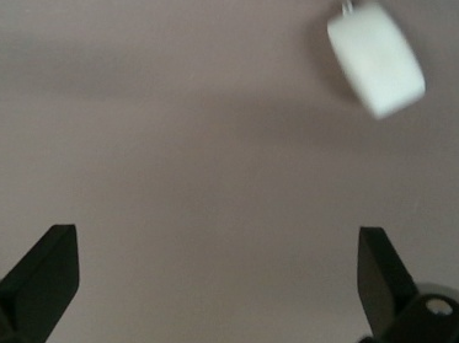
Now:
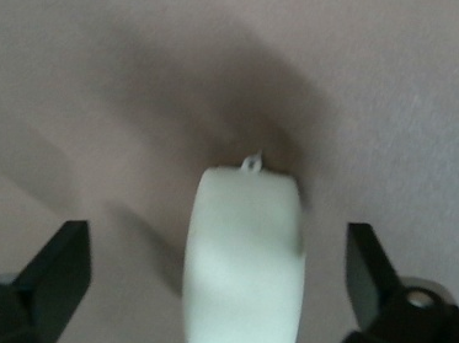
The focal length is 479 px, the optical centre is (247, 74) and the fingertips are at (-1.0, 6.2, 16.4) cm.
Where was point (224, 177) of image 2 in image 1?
[335, 22]
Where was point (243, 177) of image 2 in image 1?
[344, 16]
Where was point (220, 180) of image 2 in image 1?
[334, 24]
